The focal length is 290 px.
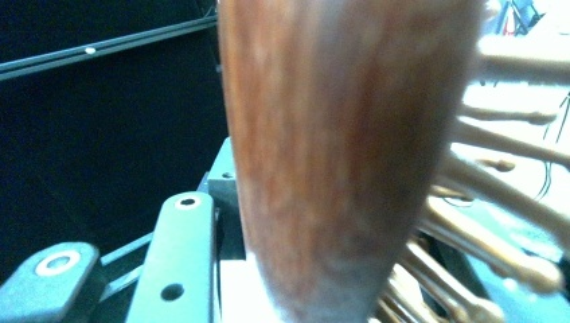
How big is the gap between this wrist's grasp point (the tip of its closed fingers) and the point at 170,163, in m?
1.229

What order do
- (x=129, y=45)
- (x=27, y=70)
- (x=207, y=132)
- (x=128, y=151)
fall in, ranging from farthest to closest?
(x=207, y=132), (x=128, y=151), (x=129, y=45), (x=27, y=70)

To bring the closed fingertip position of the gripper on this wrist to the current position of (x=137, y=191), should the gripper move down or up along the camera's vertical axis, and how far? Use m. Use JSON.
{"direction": "down", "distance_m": 0.119}

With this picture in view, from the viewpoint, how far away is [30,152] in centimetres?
95.4

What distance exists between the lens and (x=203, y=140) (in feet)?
4.291

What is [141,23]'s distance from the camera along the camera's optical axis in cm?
101.1

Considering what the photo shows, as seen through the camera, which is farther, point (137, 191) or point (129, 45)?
point (137, 191)

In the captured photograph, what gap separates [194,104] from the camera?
4.059ft

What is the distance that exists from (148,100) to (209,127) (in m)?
0.277

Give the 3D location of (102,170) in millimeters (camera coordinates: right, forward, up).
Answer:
(-687, 1098, -35)

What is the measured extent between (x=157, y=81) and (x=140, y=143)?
0.251 meters

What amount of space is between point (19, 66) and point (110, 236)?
0.678 m

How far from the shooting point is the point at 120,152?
1113 millimetres

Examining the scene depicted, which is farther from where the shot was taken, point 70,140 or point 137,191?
point 137,191

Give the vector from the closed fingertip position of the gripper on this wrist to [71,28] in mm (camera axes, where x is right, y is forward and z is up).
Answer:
(-663, 779, 413)

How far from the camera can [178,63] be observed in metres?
1.147

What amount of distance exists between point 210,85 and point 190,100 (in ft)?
0.369

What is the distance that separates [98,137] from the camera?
3.467ft

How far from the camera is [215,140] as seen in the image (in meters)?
1.343

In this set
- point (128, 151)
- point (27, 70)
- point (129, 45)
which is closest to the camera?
point (27, 70)

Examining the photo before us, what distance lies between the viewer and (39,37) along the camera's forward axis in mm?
851

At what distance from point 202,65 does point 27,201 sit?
31.17 inches

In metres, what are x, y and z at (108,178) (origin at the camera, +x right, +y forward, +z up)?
(-0.677, 1.116, -0.066)

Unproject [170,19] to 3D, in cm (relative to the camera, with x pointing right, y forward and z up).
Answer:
(-42.0, 106.7, 52.0)

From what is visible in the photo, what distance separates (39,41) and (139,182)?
22.29 inches

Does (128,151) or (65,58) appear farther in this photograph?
(128,151)
